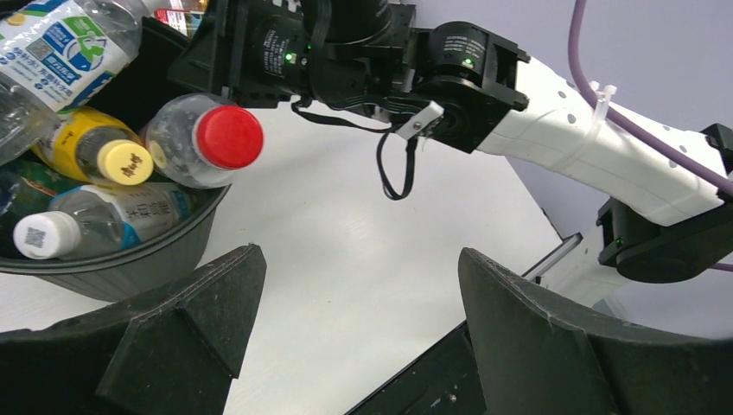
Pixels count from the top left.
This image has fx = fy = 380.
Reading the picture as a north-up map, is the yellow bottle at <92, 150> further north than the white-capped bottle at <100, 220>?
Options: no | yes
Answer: yes
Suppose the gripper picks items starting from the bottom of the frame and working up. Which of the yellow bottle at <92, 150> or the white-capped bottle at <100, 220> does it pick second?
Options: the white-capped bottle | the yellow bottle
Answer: the yellow bottle
